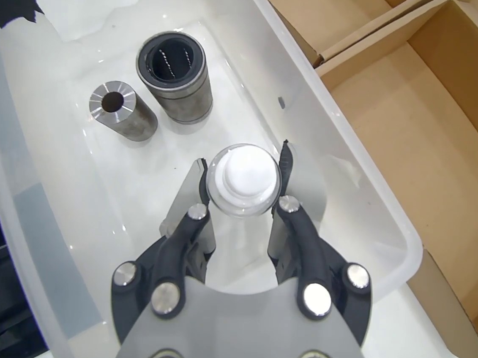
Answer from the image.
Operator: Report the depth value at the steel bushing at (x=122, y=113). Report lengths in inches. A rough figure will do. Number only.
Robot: 6
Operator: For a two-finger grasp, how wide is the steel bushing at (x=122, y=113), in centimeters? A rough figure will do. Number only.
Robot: 4
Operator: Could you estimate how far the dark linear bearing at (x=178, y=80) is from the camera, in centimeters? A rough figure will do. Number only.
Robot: 15
